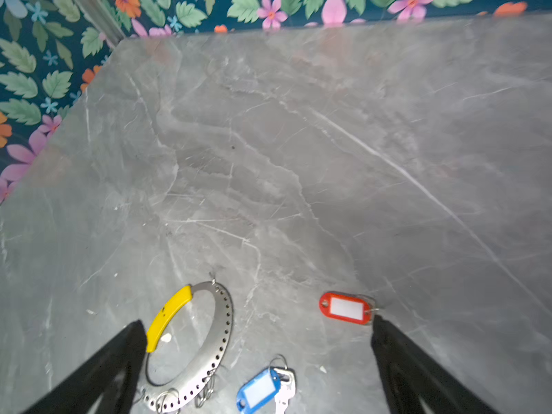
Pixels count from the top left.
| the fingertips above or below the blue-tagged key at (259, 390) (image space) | above |
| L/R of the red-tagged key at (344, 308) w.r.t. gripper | right |
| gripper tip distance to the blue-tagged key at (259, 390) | 17.8 cm |
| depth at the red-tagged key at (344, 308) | 23.2 cm |
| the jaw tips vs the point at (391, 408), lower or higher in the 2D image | higher |
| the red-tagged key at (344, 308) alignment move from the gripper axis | right: 8.8 cm and down: 10.8 cm |
